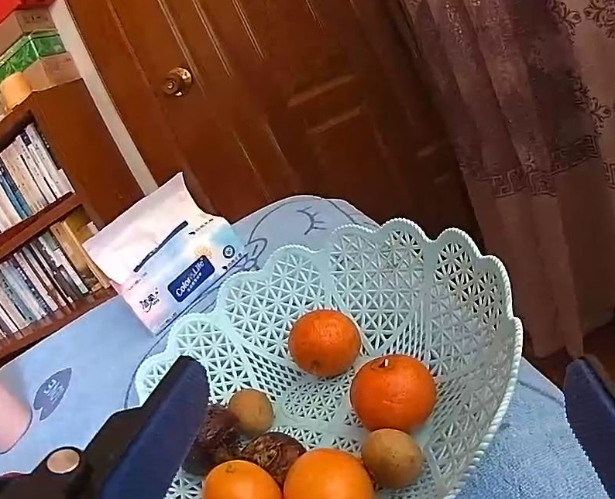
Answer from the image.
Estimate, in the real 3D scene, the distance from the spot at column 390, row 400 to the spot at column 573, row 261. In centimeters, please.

79.3cm

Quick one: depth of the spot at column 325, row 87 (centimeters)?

114.6cm

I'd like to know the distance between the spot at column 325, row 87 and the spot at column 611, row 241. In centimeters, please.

76.2cm

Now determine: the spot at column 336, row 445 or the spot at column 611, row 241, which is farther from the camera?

The spot at column 611, row 241

